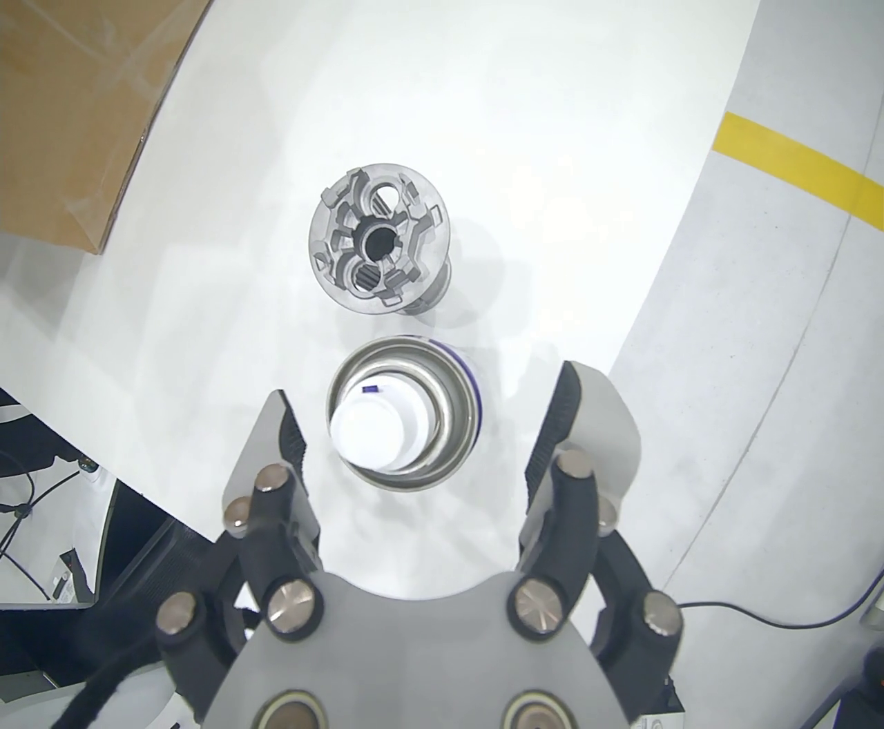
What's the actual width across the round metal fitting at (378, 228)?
5.9 centimeters
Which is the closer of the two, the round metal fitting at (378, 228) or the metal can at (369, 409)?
The metal can
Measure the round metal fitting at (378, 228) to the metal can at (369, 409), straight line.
7.6 centimeters
